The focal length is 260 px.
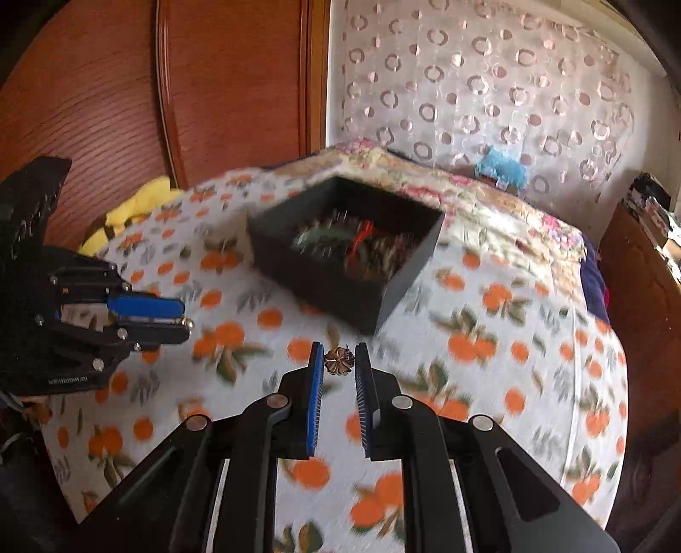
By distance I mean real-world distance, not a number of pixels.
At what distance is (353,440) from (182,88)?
1.01 metres

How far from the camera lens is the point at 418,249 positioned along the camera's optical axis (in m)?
0.18

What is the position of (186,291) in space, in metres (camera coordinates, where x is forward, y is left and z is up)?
(0.224, 0.148, -0.004)

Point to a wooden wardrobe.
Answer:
(170, 85)

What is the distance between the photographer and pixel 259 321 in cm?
20.5

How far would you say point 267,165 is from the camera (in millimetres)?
1110

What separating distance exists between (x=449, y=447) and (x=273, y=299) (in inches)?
7.28

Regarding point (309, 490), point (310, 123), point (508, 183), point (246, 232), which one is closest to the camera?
point (309, 490)

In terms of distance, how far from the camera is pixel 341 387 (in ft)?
0.56

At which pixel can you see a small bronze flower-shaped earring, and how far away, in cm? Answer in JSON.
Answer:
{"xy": [339, 360], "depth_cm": 12.0}

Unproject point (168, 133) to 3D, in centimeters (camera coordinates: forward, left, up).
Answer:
(62.2, 56.7, 51.1)

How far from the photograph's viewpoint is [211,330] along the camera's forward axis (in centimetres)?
19.6

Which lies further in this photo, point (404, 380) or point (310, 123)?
point (310, 123)

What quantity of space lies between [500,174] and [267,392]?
1951mm

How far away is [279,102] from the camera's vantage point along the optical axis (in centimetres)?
95.8

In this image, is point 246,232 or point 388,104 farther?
point 388,104

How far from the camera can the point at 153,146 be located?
628 millimetres

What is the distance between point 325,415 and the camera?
0.507 feet

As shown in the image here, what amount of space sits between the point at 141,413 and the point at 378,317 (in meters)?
0.19
